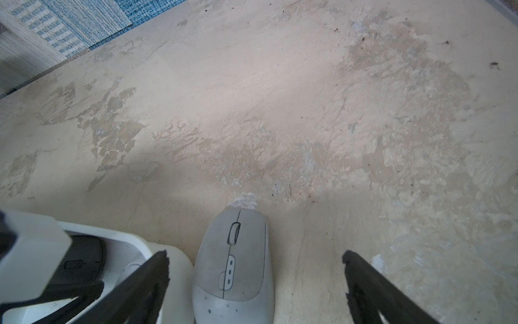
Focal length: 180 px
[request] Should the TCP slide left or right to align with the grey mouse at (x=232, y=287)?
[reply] left
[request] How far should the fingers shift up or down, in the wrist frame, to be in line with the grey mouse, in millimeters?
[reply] 52 down
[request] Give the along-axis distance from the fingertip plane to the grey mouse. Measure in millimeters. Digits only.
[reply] 19
